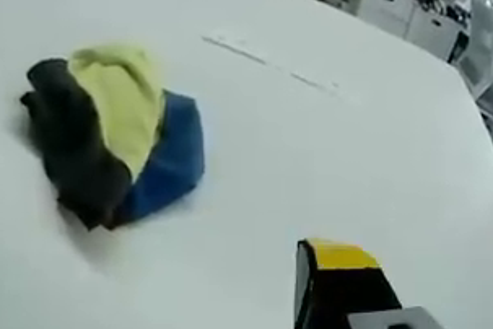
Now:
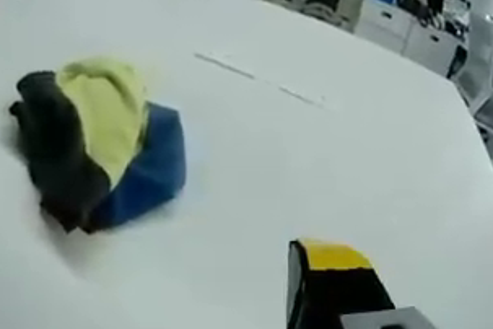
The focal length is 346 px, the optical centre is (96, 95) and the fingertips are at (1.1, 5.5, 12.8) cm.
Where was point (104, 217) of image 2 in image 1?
[126, 211]
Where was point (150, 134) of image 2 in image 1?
[168, 124]
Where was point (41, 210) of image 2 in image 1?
[58, 206]
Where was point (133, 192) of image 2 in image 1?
[154, 185]
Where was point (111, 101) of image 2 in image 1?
[127, 90]
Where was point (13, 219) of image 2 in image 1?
[30, 214]
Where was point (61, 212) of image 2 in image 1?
[78, 206]
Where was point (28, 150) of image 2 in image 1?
[41, 142]
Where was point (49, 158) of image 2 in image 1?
[64, 151]
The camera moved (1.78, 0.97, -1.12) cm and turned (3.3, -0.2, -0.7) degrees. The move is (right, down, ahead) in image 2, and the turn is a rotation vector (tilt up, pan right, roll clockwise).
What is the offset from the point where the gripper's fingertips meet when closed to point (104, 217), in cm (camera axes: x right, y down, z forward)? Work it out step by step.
Same point in image 1: (126, 211)
Lens distortion: small
Without the rotation = (126, 211) rotated by (-3.3, 0.2, 0.7) degrees = (126, 234)
Disparity in x = 126 - 104 = 22 px
Pixels from centre = 126 - 96 = 30 px
Depth = (focal length * move right - pixels from centre * move ahead) / disparity = (346 * 1.78 - 30 * (-1.12)) / 22 = (615.88 - (-33.6)) / 22 = 649.48 / 22 = 29.5 cm
Right of the camera ~ 0.8 cm
Down from the camera ~ 10.8 cm
Offset = (right, down, depth) - fingertips = (0.8, 10.8, 29.5) - (1.1, 5.5, 12.8) = (-0.3, 5.3, 16.7) cm
Between the fingers? no
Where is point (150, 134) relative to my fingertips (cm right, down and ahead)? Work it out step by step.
Same point in image 1: (168, 124)
Lens distortion: small
Without the rotation = (168, 124) rotated by (-3.3, 0.2, 0.7) degrees = (169, 145)
Disparity in x = 169 - 150 = 19 px
Pixels from centre = 169 - 96 = 73 px
Depth = (focal length * move right - pixels from centre * move ahead) / disparity = (346 * 1.78 - 73 * (-1.12)) / 19 = (615.88 - (-81.76)) / 19 = 697.64 / 19 = 36.7 cm
Right of the camera = (x - centre x) * depth / focal length = (150 - 96) * 36.7 / 346 = 5.7 cm
Down from the camera = (y - centre y) * depth / focal length = (134 - 95) * 36.7 / 346 = 4.1 cm
Offset = (right, down, depth) - fingertips = (5.7, 4.1, 36.7) - (1.1, 5.5, 12.8) = (4.6, -1.4, 23.9) cm
Between the fingers? no
